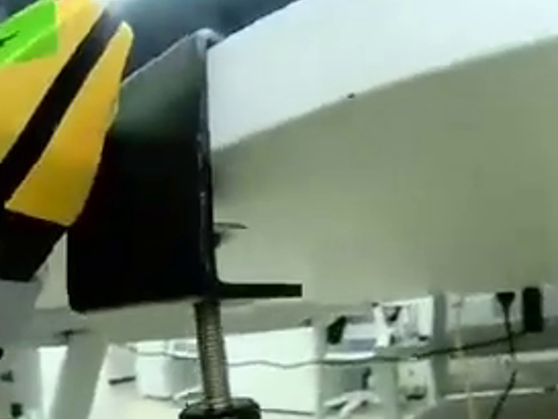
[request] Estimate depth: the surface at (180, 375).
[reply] 366cm
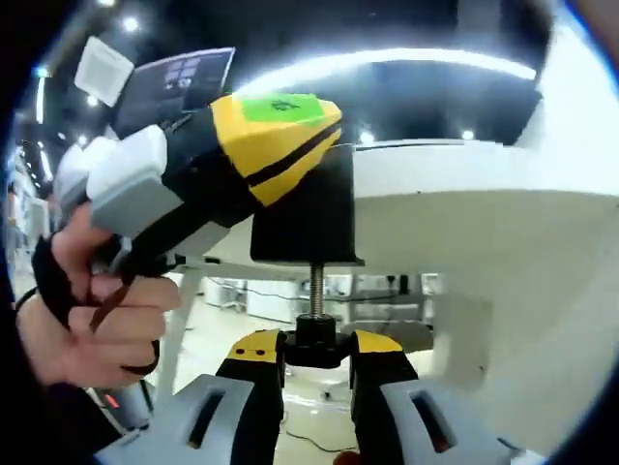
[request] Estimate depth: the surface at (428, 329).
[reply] 83cm
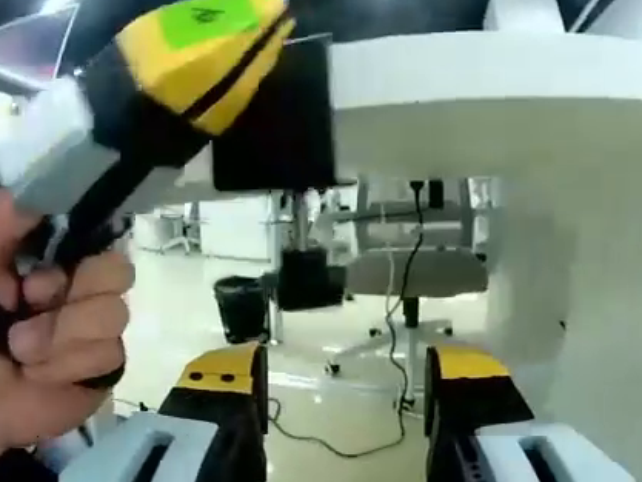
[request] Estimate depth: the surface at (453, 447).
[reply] 6cm
